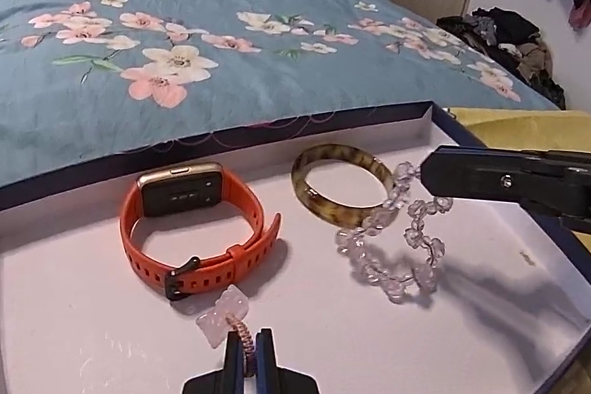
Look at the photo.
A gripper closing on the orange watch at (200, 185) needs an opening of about 66 millimetres.
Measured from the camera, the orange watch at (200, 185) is 192 millimetres away.
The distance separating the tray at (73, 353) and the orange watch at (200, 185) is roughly 97 millimetres.
